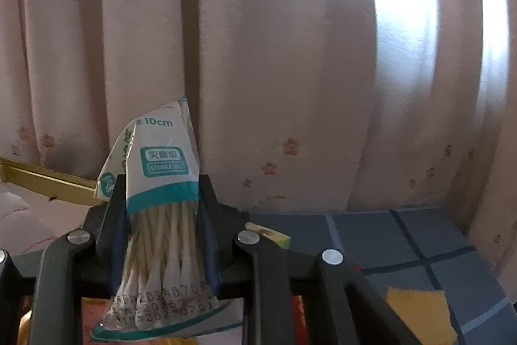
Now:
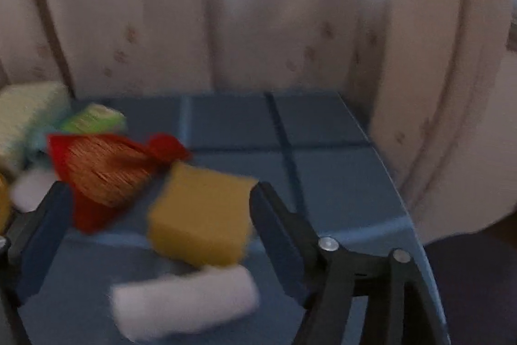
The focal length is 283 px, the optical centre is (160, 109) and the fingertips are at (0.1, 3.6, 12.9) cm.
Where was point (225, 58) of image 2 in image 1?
[365, 176]
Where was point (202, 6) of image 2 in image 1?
[368, 122]
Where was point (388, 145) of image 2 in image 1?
[487, 245]
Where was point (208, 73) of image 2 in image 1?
[349, 190]
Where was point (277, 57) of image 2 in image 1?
[404, 174]
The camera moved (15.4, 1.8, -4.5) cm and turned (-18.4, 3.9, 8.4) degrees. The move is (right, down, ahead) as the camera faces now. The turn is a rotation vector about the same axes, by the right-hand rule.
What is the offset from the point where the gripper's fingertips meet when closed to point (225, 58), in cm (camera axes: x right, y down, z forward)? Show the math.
Same point in image 1: (365, 176)
Lens distortion: too large to triangulate
Depth by eye ≈ 33.7 cm
Right of the camera ≈ 8.0 cm
Down from the camera ≈ -6.3 cm
From the fingertips = (right, down, depth) − fingertips = (8.0, -6.3, 33.7) − (0.1, 3.6, 12.9) = (7.9, -9.9, 20.8) cm
Between the fingers? no
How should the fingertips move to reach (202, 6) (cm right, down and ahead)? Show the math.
Same point in image 1: (368, 122)
Lens distortion: too large to triangulate
Depth by eye ≈ 29.1 cm
Right of the camera ≈ 4.6 cm
Down from the camera ≈ -11.3 cm
From the fingertips = (right, down, depth) − fingertips = (4.6, -11.3, 29.1) − (0.1, 3.6, 12.9) = (4.5, -14.9, 16.2) cm
Between the fingers? no
